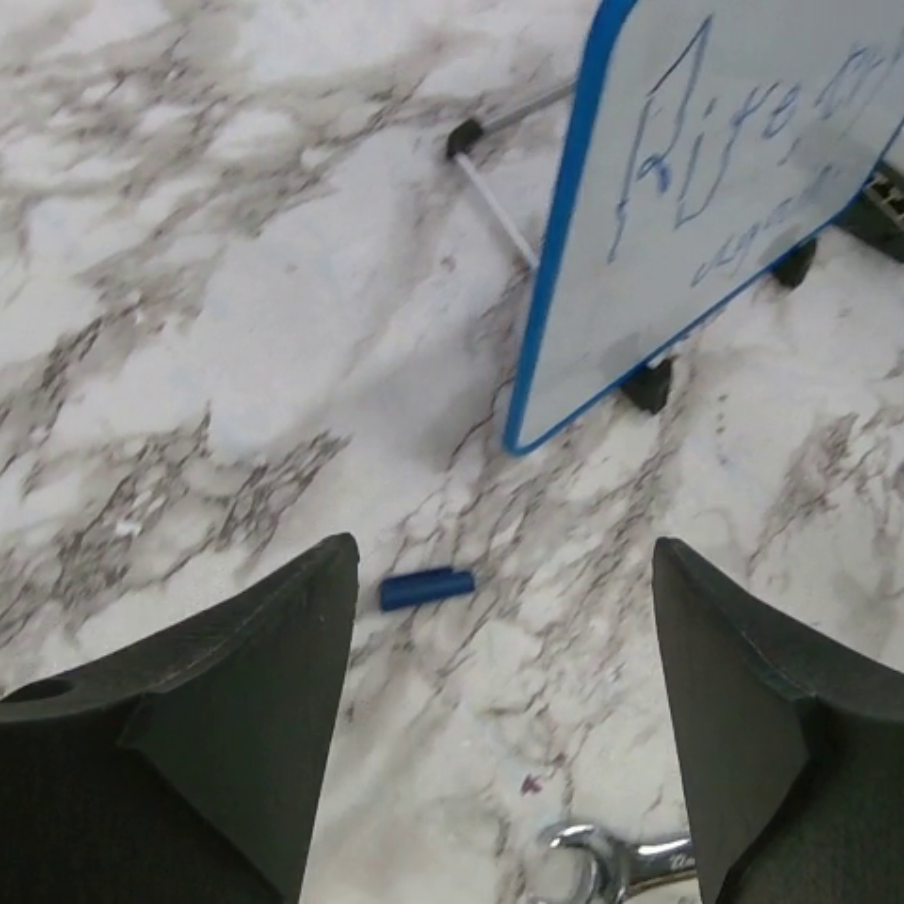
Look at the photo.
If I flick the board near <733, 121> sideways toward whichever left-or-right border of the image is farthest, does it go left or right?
left
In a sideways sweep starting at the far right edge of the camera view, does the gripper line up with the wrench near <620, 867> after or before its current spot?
before
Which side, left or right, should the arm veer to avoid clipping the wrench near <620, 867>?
left
